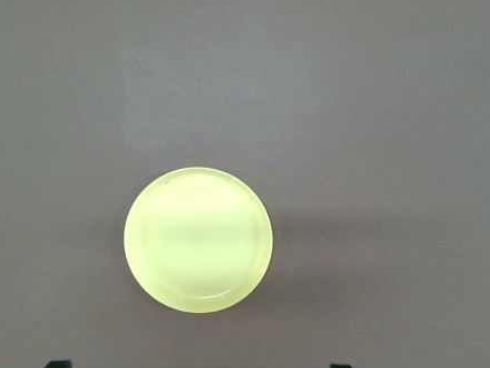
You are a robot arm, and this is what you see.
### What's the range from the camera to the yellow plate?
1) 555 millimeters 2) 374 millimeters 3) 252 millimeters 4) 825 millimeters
1

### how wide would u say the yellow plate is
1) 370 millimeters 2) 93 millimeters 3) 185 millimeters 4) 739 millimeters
3

